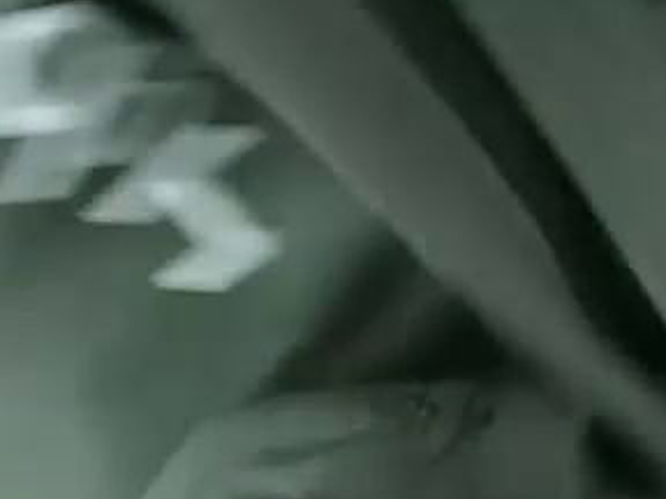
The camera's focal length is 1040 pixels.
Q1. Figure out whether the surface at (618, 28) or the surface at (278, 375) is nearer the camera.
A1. The surface at (618, 28).

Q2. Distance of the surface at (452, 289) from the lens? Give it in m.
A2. Approx. 0.147 m.

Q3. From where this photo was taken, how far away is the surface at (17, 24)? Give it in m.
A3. Approx. 0.136 m.

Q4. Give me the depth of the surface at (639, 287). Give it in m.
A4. Approx. 0.145 m.

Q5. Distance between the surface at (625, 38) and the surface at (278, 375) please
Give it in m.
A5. Approx. 0.068 m.

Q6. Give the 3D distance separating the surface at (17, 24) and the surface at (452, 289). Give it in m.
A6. Approx. 0.065 m.

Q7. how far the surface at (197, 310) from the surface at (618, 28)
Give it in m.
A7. Approx. 0.070 m.

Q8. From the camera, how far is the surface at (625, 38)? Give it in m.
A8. Approx. 0.135 m.

